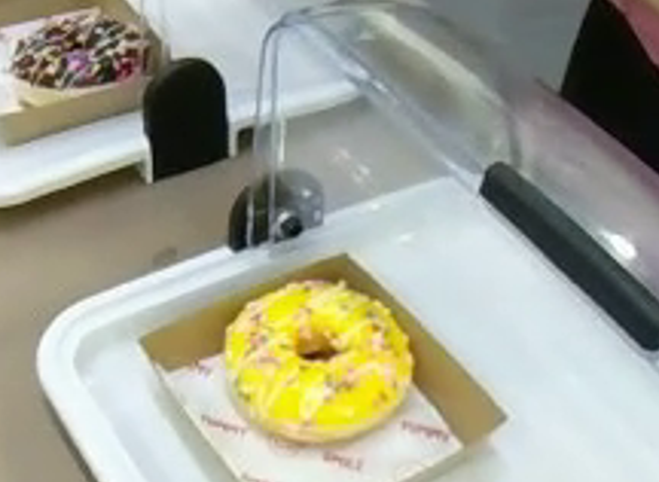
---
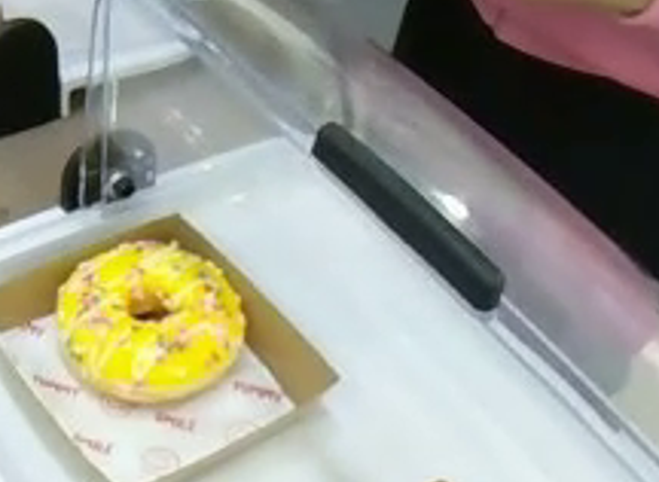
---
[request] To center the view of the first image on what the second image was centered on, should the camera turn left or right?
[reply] right
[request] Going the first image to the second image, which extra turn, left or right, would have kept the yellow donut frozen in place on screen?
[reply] left
